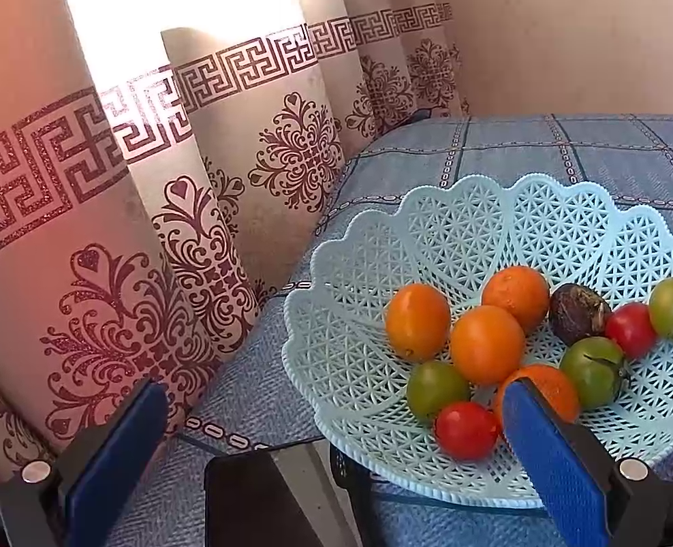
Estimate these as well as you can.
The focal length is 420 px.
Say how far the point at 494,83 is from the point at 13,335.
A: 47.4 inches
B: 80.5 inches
A
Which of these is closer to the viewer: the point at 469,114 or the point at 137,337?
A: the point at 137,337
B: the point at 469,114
A
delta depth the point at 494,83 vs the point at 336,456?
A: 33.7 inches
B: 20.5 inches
A
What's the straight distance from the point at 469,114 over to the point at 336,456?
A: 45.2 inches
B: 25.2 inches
A
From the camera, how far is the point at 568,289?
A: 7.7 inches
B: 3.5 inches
A
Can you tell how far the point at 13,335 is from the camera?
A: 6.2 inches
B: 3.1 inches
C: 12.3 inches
A
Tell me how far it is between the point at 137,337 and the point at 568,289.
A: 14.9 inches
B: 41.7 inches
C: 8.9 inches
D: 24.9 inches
C
